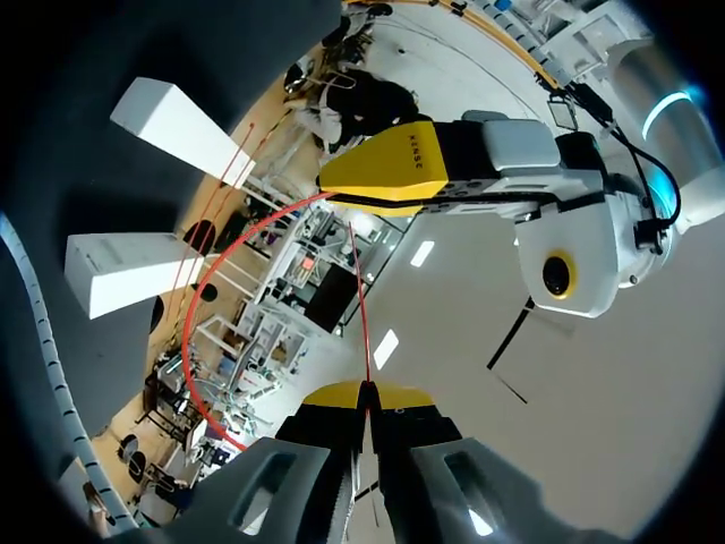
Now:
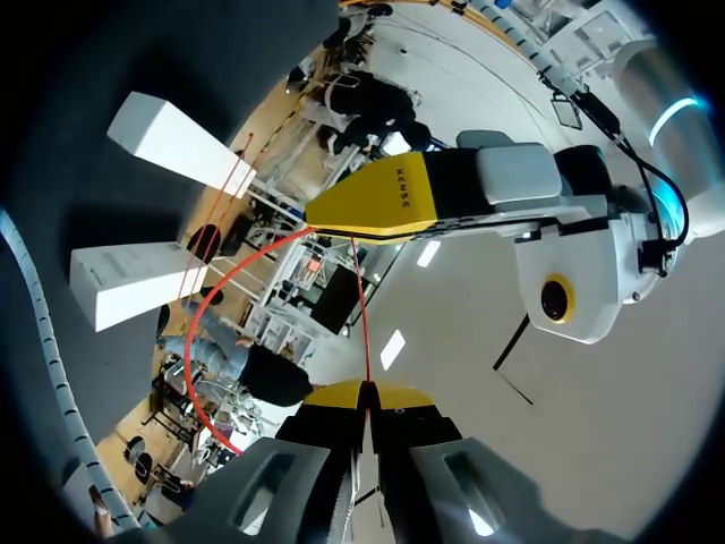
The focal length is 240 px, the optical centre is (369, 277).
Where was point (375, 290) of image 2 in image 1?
[368, 290]
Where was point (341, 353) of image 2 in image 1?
[334, 352]
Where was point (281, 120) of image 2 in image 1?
[278, 118]
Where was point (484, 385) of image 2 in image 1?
[478, 385]
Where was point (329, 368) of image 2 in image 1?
[322, 368]
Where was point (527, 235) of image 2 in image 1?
[526, 216]
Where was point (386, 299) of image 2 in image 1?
[380, 300]
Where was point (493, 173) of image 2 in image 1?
[498, 141]
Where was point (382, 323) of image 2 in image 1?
[375, 323]
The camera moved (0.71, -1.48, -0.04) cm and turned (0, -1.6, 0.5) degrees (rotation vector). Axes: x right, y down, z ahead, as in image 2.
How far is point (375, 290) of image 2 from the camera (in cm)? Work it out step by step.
In image 1: (368, 290)
Lens distortion: small
Without the rotation = (368, 290) rotated by (0, 1.6, -0.5) degrees = (375, 290)
Parallax in x = 375 - 375 = 0 px, too small to triangulate
Estimated depth: about 638.7 cm
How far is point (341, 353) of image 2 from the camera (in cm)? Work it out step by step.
In image 1: (334, 352)
Lens distortion: small
Without the rotation = (334, 352) rotated by (0, 1.6, -0.5) degrees = (341, 352)
Parallax in y = 352 - 353 = -1 px, too small to triangulate
Estimated depth: about 498.3 cm
